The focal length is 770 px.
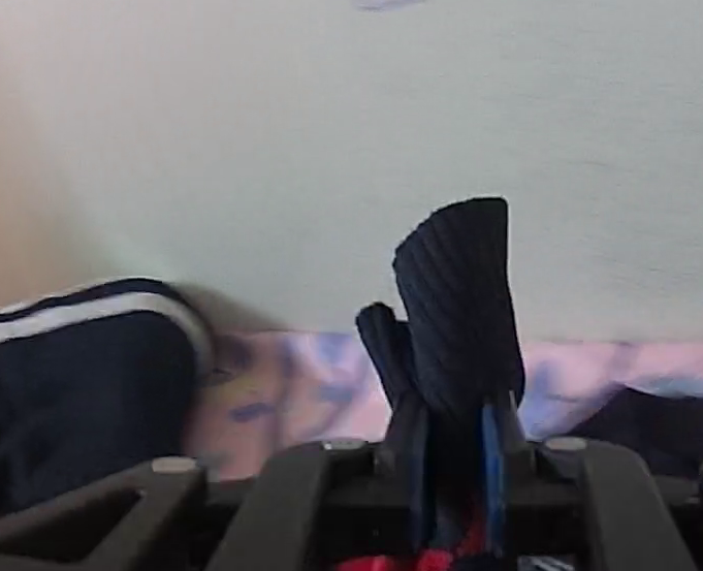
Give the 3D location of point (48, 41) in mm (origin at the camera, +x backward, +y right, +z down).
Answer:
(-454, -201, -153)

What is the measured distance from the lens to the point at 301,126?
1.229 ft

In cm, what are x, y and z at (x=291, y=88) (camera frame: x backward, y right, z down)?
(-37.0, -3.1, -9.6)

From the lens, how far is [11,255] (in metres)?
0.583

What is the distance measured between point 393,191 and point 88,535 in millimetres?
292

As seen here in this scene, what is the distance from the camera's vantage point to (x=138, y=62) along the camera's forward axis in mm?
419

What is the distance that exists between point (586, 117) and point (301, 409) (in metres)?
0.240

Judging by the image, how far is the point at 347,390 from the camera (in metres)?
0.423

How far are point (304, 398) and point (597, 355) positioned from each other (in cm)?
17.9

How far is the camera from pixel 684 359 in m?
0.310

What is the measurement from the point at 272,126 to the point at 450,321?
28.8 cm

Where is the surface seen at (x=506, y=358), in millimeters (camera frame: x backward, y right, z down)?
(-117, 24, 11)

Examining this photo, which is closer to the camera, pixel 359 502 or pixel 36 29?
pixel 359 502

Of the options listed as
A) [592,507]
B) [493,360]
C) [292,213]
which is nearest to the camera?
[592,507]

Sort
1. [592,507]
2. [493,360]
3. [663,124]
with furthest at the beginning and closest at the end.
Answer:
[663,124], [493,360], [592,507]

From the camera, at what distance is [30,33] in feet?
1.506

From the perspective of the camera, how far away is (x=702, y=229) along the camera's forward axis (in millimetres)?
285

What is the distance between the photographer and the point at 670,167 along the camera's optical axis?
11.09 inches

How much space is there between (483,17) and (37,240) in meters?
0.393

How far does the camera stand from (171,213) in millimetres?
453

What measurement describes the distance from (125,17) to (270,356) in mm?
216

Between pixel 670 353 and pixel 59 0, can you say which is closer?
pixel 670 353

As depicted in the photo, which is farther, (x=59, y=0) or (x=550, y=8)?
(x=59, y=0)
